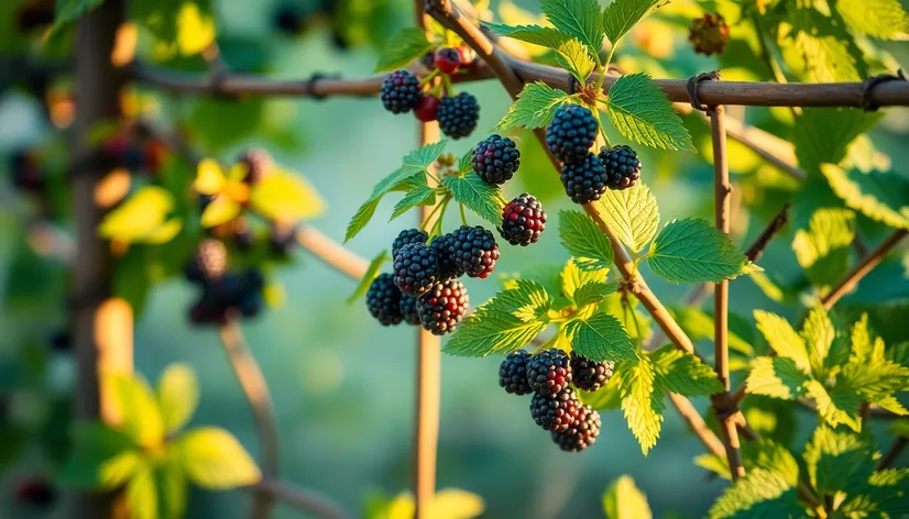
The green leaf at x=696, y=254 is at a depth of 520 millimetres.
The vector from the cluster of blackberries at x=557, y=393 to the green leaf at x=696, y=254 has a length of 83 millimetres.
The estimated depth of the spot at pixel x=703, y=255 from the camera is 517 millimetres.
Taking depth into account, the blackberry at x=571, y=133 and the spot at pixel x=860, y=365 are 184 millimetres apart.
The picture puts the cluster of blackberries at x=557, y=393 at a depth of 525 millimetres.
Judging by eye, the blackberry at x=571, y=133 is 493 millimetres from the camera.
Relative to the camera, the spot at pixel x=586, y=234 sits at a depth of 528 millimetres.
Seen from the camera, the spot at pixel x=827, y=338 lies at a depth of 580 millimetres.
